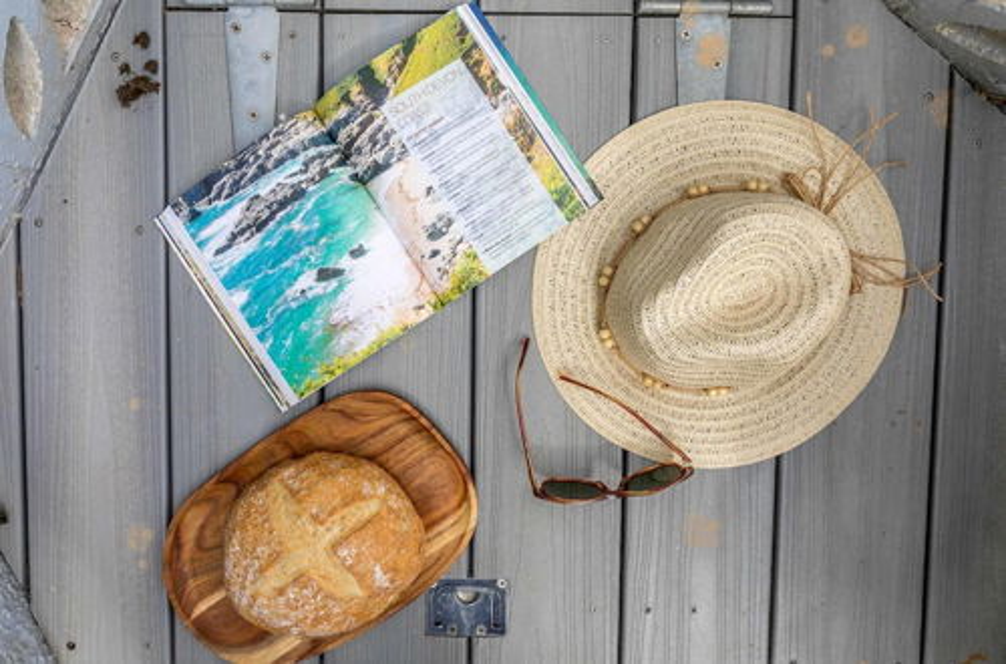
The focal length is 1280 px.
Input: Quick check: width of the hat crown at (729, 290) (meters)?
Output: ~0.159 m
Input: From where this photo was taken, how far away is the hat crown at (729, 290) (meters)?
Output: ~1.053 m
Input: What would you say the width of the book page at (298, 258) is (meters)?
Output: ~0.176 m
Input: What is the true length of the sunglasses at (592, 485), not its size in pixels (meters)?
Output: ~0.154 m
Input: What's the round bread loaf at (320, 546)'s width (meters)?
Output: ~0.181 m
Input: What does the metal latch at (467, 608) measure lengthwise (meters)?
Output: ~0.075 m
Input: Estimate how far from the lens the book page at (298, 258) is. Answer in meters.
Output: ~1.198 m
